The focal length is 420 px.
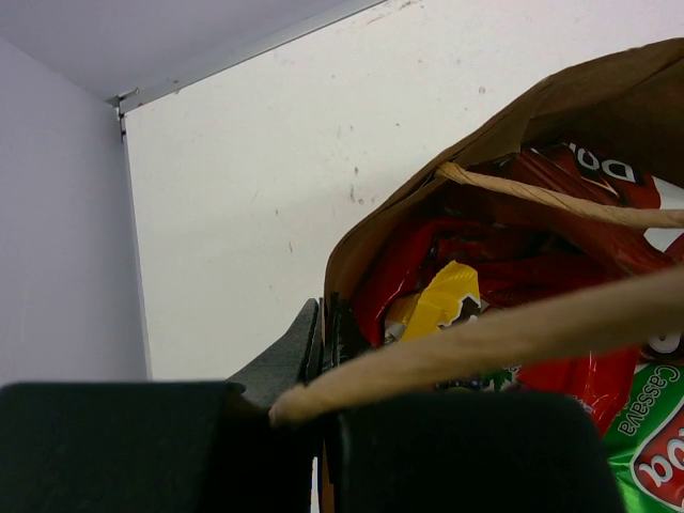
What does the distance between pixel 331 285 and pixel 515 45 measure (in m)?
0.439

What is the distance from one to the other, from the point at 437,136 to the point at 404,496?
470mm

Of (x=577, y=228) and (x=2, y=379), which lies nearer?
(x=577, y=228)

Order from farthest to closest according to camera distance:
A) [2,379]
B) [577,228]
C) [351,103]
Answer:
[351,103], [2,379], [577,228]

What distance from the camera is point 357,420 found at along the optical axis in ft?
0.127

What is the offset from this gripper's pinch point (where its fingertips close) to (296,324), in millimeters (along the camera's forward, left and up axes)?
(-18, 8, 4)

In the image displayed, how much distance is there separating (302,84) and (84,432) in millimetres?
546

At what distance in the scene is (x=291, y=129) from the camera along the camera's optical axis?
51.5 cm

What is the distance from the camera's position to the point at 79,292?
1.618 ft

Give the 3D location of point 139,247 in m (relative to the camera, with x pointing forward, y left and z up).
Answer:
(0.550, 0.278, 0.017)

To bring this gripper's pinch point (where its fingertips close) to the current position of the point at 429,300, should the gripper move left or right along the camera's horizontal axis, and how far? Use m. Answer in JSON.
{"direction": "right", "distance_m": 0.045}

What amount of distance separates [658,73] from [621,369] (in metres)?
0.136

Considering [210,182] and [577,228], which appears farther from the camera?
[210,182]

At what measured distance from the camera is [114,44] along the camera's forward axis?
0.531 metres

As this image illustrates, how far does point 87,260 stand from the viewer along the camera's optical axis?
514 millimetres

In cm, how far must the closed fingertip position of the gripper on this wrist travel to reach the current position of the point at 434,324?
6.5

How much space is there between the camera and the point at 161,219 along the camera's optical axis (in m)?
0.547

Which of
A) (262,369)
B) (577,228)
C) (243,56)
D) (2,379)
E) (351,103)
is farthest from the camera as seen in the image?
(243,56)

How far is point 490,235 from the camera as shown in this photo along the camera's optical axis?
0.205 meters

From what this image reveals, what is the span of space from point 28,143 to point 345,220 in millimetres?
382

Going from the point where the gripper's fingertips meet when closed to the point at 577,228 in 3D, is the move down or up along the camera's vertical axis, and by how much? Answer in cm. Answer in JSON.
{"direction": "up", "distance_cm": 3.6}

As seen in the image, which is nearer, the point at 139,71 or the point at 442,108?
the point at 442,108

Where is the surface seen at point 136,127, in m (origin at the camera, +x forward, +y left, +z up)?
(0.588, 0.303, 0.188)

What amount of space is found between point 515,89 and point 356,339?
1.405ft

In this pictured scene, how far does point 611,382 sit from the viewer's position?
0.665 ft

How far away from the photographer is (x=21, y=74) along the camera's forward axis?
0.498 meters

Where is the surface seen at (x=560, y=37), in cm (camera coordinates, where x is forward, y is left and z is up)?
(44.2, -22.7, 23.8)
